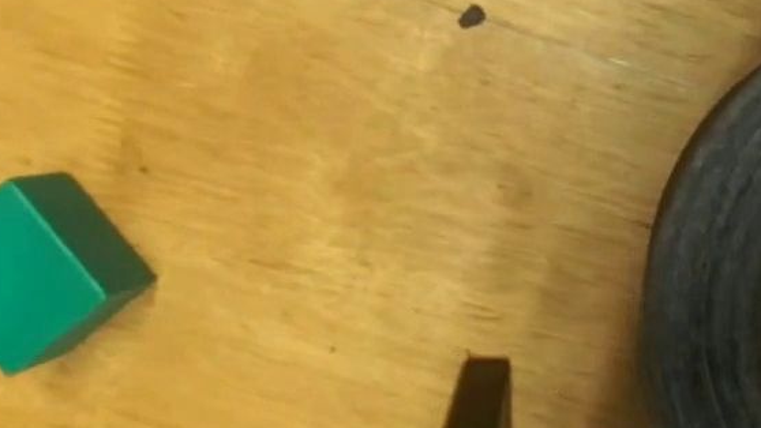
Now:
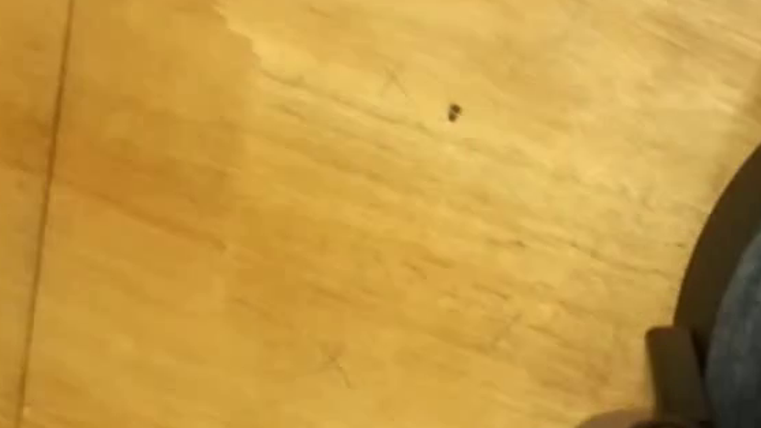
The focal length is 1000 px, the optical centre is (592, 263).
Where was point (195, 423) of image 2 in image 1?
out of view
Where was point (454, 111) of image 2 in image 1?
out of view
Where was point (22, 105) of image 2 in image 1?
out of view
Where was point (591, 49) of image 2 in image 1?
out of view
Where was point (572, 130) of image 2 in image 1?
out of view
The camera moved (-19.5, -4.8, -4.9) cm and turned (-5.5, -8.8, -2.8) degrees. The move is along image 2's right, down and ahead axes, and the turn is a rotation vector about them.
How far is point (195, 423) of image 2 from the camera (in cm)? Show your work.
In image 1: out of view, so can't triangulate
Depth by eye ~ 37.1 cm
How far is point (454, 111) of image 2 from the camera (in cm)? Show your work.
In image 1: out of view, so can't triangulate
Depth by eye ~ 32.3 cm
